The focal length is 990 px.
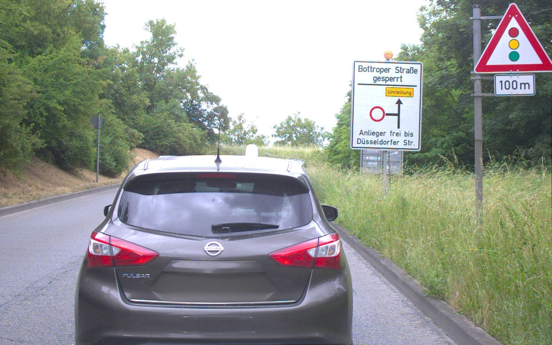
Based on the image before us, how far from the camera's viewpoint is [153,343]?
571 centimetres

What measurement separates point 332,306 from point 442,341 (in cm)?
265

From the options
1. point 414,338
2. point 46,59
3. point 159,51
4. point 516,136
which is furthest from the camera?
point 159,51

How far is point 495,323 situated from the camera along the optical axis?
7830mm

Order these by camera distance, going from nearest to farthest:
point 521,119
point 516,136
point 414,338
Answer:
point 414,338
point 521,119
point 516,136

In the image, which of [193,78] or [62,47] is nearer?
[62,47]

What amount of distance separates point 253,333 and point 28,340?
307 cm

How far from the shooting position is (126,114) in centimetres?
5919

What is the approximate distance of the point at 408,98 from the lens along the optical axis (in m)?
22.2

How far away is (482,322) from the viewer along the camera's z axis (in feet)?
26.8

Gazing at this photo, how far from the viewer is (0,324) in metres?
8.82

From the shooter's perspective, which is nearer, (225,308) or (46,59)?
(225,308)

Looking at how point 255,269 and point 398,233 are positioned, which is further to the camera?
point 398,233

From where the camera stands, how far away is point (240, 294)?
5.81 metres

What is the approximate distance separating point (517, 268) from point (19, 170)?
91.5 feet

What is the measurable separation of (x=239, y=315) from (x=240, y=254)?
35 cm

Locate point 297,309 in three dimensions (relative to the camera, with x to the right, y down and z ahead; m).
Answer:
(0.14, 0.83, 5.84)

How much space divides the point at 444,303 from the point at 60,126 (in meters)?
25.9

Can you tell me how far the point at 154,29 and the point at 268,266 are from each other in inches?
2915

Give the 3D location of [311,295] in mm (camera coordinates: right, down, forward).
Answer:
(221, 749, 5865)

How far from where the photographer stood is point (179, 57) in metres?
79.5

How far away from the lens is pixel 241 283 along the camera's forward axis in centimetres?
583

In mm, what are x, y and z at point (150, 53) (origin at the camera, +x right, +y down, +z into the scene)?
(-9584, -8935, 76478)
